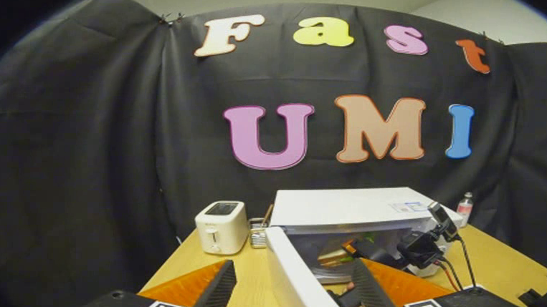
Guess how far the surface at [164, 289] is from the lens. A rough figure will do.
9cm

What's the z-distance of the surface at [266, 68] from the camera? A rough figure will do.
80cm

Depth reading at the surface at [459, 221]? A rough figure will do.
37cm

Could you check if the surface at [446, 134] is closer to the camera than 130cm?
Yes

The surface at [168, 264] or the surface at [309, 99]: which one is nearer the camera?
The surface at [168, 264]

